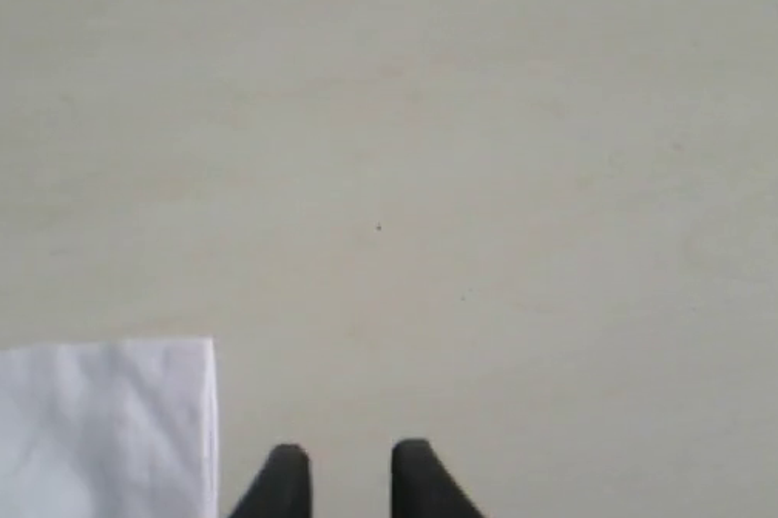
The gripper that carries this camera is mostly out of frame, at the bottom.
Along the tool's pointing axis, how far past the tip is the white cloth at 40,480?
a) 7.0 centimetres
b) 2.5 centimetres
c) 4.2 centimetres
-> c
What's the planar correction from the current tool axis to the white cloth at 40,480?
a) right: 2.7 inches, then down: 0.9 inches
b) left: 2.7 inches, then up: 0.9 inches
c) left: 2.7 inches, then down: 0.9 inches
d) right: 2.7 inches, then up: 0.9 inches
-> c
